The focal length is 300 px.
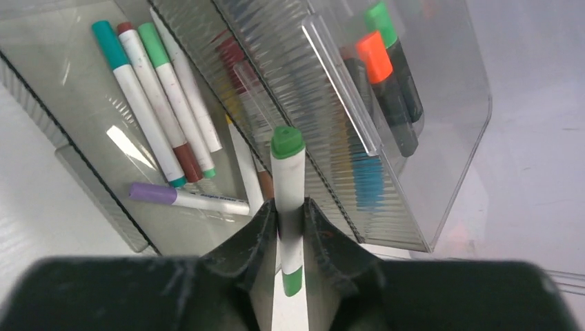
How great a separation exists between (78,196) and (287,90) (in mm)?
155

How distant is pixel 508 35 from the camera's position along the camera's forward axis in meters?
0.297

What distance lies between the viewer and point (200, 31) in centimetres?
17.3

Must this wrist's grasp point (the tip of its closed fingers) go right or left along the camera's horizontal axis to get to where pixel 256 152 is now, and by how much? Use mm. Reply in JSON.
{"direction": "left", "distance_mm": 26}

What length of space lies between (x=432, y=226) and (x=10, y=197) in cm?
26.2

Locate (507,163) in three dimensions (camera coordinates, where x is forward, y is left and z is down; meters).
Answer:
(0.347, -0.252, -0.005)

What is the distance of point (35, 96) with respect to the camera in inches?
7.27

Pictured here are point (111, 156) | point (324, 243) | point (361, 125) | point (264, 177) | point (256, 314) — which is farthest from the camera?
point (264, 177)

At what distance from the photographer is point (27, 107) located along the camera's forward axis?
0.182 meters

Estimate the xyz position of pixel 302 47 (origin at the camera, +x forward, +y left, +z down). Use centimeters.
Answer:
(14.2, -0.5, -5.8)

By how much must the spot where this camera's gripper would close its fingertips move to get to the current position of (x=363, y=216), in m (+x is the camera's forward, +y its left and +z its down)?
(0.060, -0.051, 0.016)

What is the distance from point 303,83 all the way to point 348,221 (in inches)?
4.44

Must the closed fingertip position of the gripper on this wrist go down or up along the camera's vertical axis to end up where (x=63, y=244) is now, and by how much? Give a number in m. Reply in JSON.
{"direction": "down", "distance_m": 0.031}

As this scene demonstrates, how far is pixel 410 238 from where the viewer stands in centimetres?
19.8

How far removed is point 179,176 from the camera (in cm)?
22.0

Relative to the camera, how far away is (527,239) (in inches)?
14.45

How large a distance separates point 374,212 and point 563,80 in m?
0.253

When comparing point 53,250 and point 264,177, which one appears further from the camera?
point 264,177

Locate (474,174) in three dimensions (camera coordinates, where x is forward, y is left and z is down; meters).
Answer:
(0.375, -0.230, 0.008)

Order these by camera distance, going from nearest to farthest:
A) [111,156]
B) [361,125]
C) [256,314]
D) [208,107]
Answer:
[256,314]
[361,125]
[111,156]
[208,107]

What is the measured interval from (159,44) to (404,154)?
20.9 centimetres

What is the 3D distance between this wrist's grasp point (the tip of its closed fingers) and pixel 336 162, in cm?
4.8

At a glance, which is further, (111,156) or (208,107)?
(208,107)

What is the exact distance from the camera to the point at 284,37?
140 millimetres

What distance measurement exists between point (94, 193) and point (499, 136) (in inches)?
15.83

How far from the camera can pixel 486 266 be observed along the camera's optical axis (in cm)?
3.3

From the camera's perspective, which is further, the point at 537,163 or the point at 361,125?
the point at 537,163
